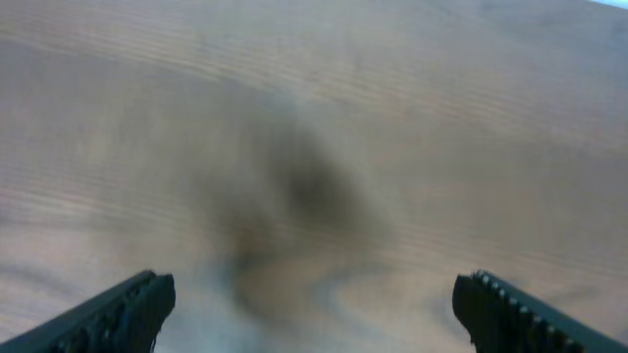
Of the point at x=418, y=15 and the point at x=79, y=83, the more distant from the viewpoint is the point at x=418, y=15.
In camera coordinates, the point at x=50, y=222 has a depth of 27.4 centimeters.
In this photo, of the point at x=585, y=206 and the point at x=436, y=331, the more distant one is the point at x=585, y=206.
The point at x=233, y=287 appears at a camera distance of 27.3 centimeters.
